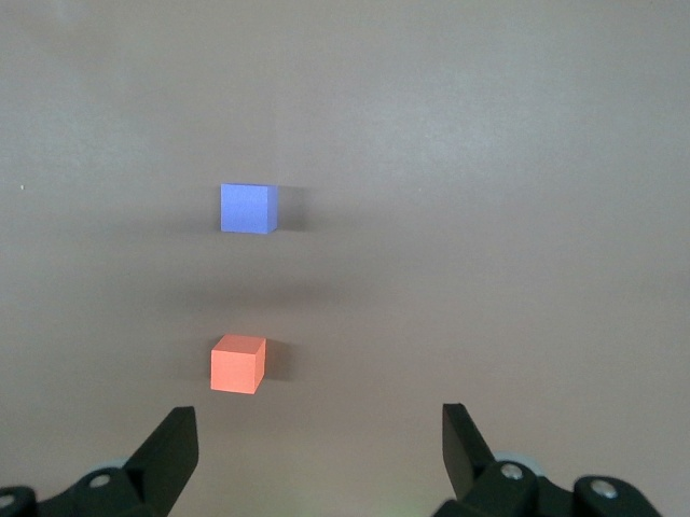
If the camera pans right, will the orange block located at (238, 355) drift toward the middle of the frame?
no
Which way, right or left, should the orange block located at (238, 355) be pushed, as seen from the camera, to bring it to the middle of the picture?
right
